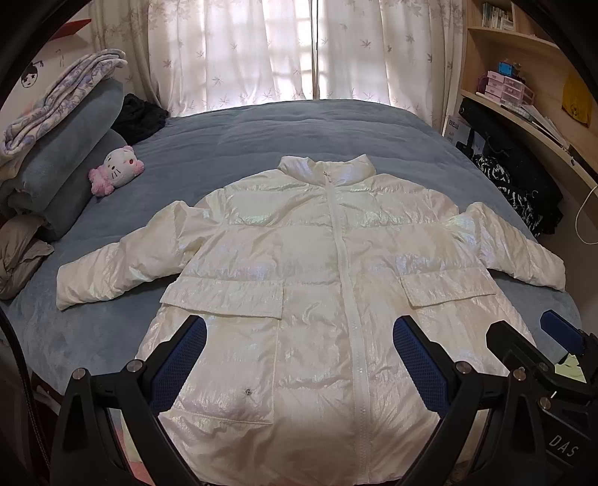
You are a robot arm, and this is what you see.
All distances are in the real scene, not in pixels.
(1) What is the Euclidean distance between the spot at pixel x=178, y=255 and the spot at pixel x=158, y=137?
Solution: Around 38.1 inches.
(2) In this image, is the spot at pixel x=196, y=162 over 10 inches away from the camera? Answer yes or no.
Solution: Yes.
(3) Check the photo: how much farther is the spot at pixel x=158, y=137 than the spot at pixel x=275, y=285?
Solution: Around 23.1 inches.
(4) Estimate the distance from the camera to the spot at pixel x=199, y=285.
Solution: Around 12.3 inches.
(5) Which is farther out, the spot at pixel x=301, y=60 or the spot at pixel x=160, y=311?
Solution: The spot at pixel x=301, y=60.
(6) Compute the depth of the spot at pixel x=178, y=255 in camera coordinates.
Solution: Around 13.3 inches.
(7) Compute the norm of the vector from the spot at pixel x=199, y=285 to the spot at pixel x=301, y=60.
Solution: Around 53.2 inches.
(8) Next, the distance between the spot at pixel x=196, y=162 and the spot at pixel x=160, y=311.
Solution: Around 22.1 inches.
